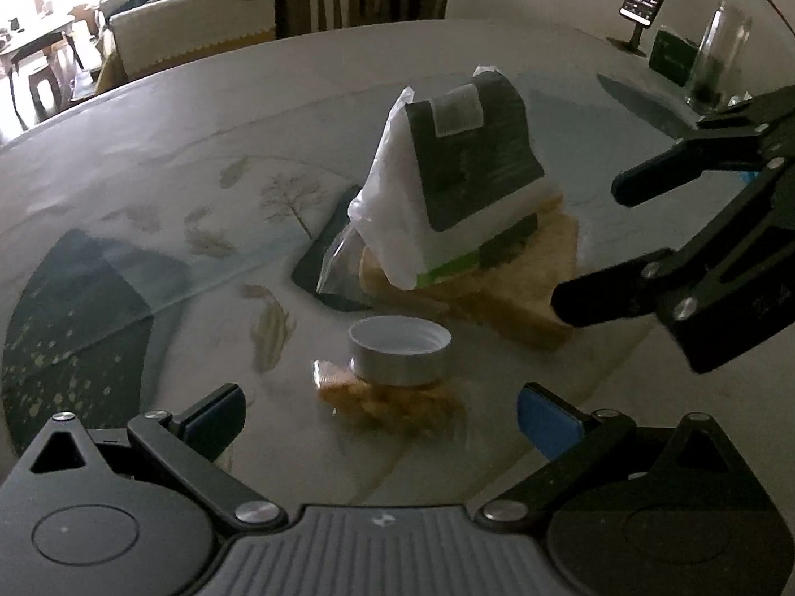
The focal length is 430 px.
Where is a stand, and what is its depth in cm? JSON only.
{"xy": [637, 36], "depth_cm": 56.3}
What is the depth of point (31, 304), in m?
0.183
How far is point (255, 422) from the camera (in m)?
0.159
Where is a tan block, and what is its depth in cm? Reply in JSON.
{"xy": [505, 288], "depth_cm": 17.8}
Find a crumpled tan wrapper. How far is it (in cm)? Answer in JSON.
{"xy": [392, 404], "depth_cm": 15.2}
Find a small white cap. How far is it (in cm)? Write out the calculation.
Pixel: (399, 351)
Edge pixels: (348, 347), (449, 355)
Apparent size = √((449 - 348)² + (355 - 347)²) = 101 px
True size ≈ 3.8 cm
Depth = focal length × true size / apparent size = 430 × 3.8 / 101 = 16.2 cm
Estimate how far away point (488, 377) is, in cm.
17.9
